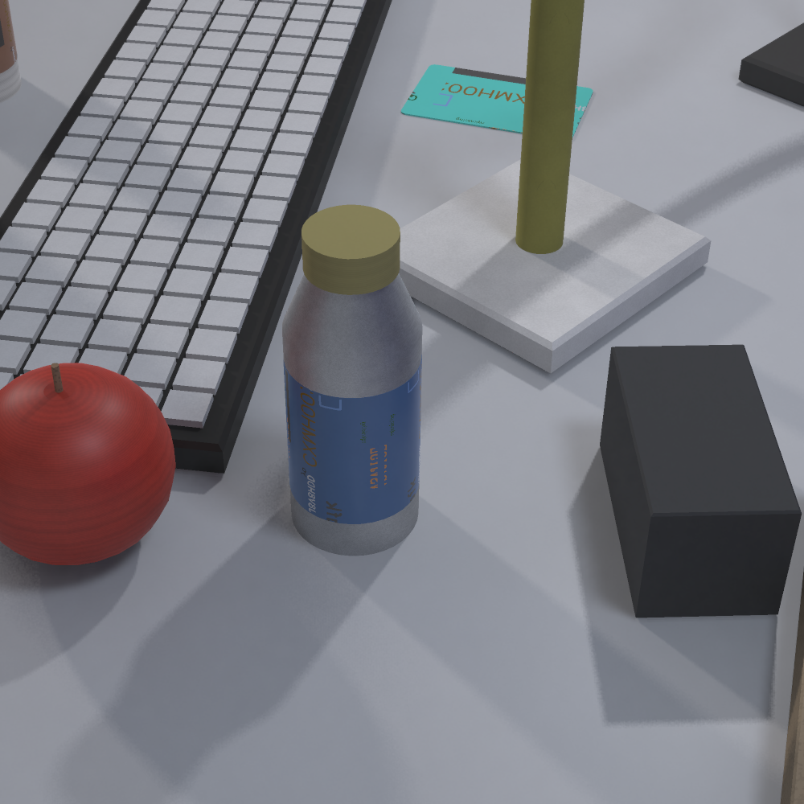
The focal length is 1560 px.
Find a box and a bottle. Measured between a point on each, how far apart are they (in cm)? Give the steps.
Box: at (696, 482), depth ~ 49.0 cm
Bottle: at (353, 386), depth ~ 48.3 cm
Offset in the image plane ~ 11.2 cm
Depth offset = 49.0 - 48.3 = 0.7 cm
Distance = sqrt(offset in the image plane**2 + depth offset**2) = sqrt(11.2**2 + 0.7**2) = 11.2 cm
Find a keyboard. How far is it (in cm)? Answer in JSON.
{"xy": [183, 203], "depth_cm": 66.9}
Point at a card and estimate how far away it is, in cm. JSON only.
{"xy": [477, 99], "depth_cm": 77.6}
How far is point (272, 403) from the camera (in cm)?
59.3
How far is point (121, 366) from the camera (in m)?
0.584
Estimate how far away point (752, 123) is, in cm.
76.2
